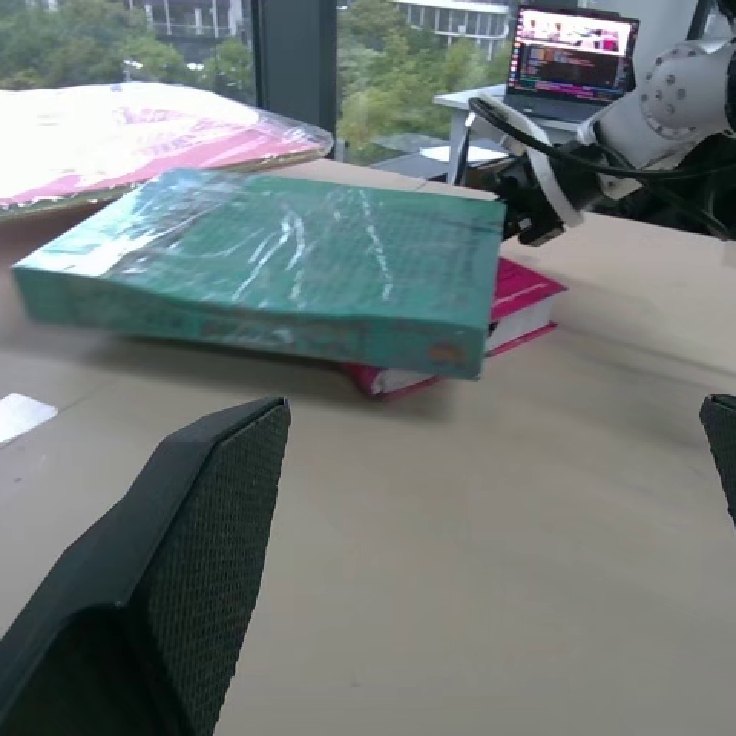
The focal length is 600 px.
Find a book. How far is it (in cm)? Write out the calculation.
Pixel: (313, 269)
Edge pixels: (58, 237), (492, 291)
Size in the image = sqrt((492 - 58)^2 + (291 - 237)^2) = 437 px
Real size ≈ 24.8 cm
Distance = focal length * real size / size in the image = 600 * 24.8 / 437 = 34.1 cm
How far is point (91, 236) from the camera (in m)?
0.34
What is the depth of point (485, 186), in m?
0.43
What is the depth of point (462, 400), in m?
0.32
